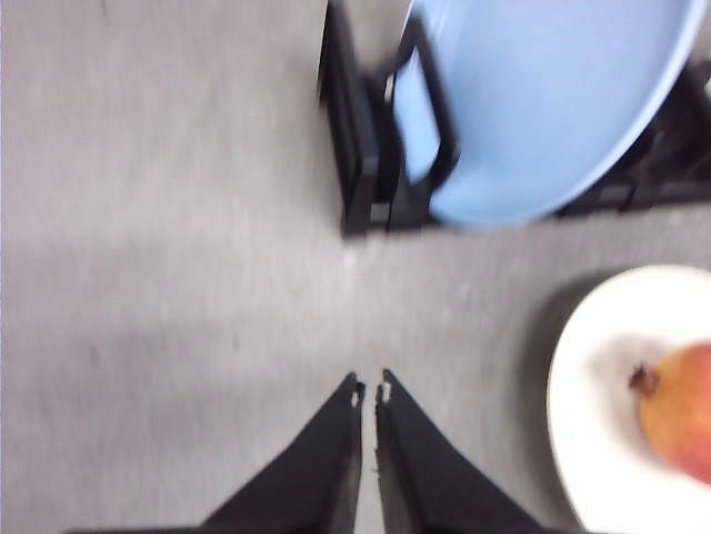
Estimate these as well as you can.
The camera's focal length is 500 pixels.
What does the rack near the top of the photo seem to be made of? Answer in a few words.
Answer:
Probably black plastic
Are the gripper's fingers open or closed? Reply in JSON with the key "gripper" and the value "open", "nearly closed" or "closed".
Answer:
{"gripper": "nearly closed"}
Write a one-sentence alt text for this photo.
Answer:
A robot gripper hovers over a grey surface with a blue plate in a black rack and a red-yellow fruit on a white dish.
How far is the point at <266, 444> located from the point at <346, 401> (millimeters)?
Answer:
186
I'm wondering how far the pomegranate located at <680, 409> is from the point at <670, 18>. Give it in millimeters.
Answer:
190
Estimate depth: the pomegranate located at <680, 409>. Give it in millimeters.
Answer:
265
